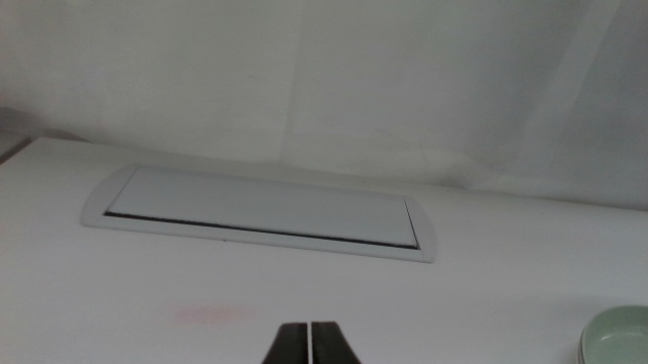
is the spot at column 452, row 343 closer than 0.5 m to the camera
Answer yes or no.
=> Yes.
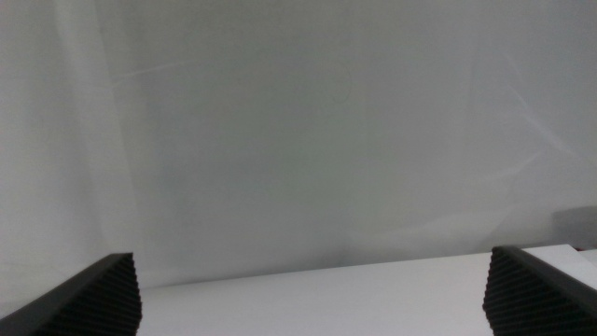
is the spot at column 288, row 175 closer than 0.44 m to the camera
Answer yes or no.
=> No.
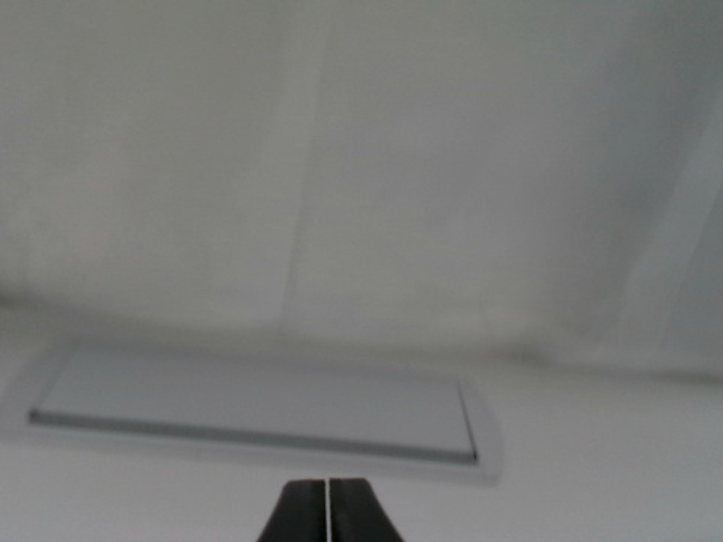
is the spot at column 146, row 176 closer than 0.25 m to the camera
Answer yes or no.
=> No.
